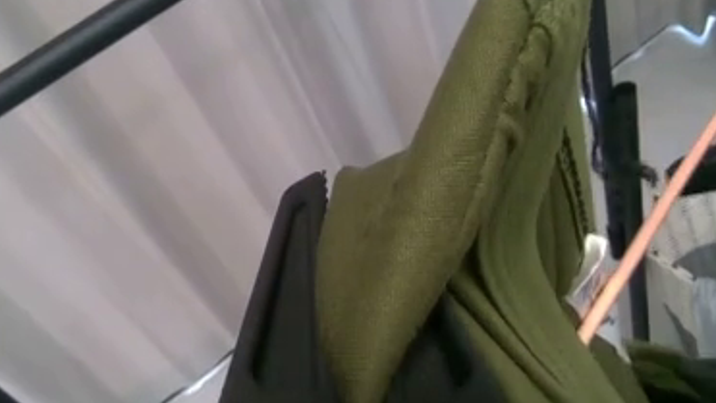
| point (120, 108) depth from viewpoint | 115.4 cm |
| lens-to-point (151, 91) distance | 117.3 cm |
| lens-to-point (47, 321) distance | 127.2 cm |
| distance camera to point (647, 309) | 102.6 cm |
